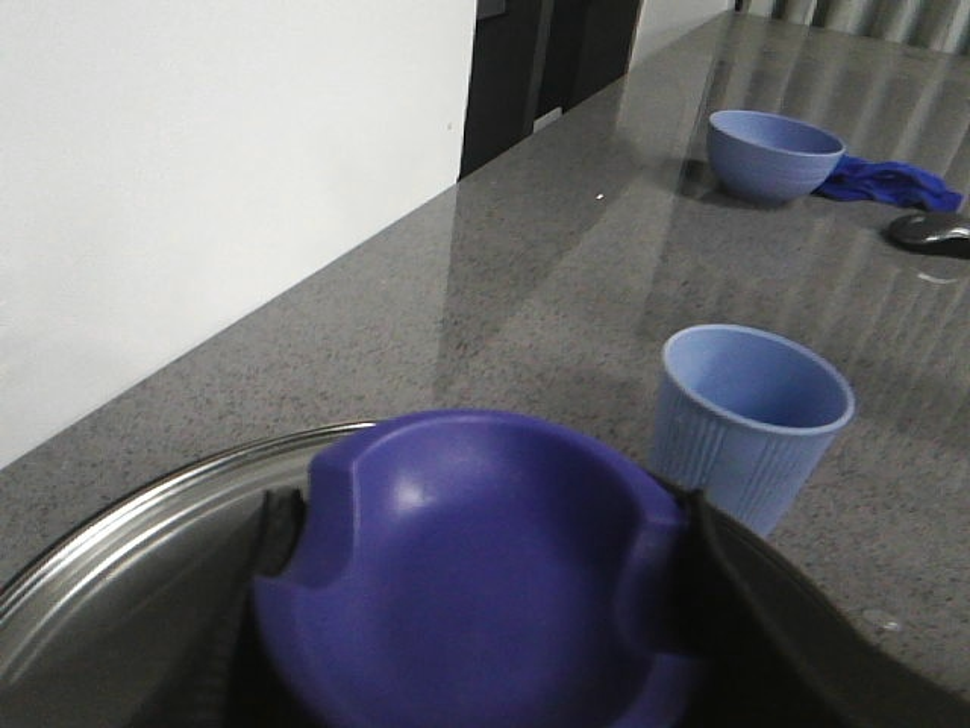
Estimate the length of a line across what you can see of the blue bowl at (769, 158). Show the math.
Real size ≈ 12.4 cm
Edges: (708, 146), (830, 171)
Apparent size = √((830 − 708)² + (171 − 146)²) = 125 px
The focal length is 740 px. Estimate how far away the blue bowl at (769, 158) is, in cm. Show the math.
Depth = focal length × real size ÷ apparent size = 740 × 12.4 ÷ 125 = 73.4 cm
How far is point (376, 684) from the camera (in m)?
0.083
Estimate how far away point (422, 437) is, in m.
0.109
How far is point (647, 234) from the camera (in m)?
0.709
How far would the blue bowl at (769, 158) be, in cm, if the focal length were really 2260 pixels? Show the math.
Depth = focal length × real size ÷ apparent size = 2260 × 12.4 ÷ 125 = 224.2 cm
